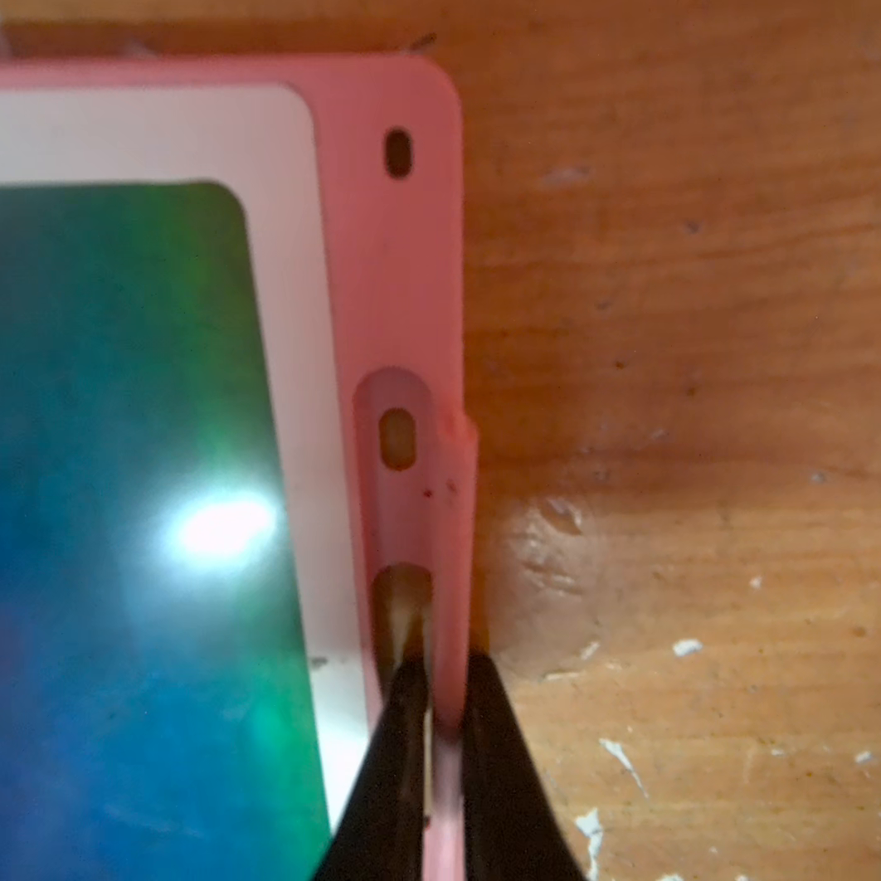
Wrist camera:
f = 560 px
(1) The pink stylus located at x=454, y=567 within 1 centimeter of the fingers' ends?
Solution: No
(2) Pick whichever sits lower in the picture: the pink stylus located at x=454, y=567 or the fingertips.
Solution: The fingertips
